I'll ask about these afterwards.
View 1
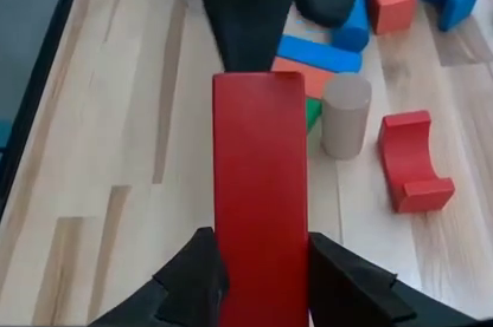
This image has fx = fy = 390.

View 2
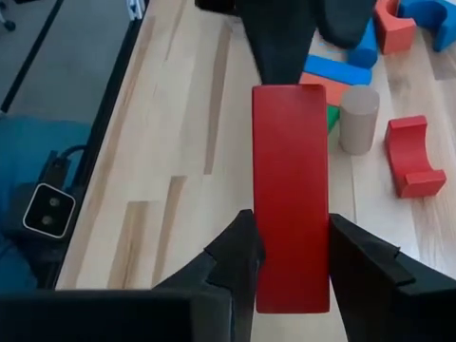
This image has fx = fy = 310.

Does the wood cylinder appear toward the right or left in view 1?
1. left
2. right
2
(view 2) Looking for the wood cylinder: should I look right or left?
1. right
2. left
1
